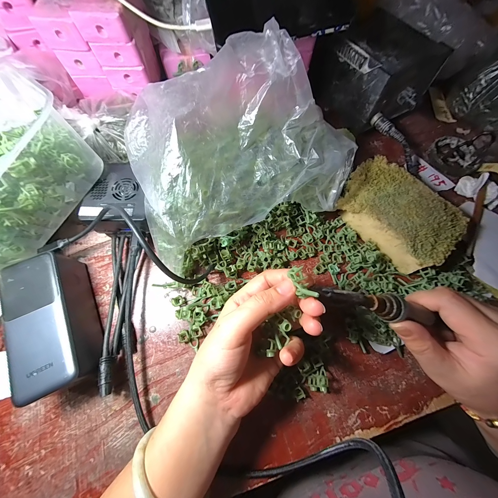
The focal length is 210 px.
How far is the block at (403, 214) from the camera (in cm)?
27.1
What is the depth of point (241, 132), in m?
0.168
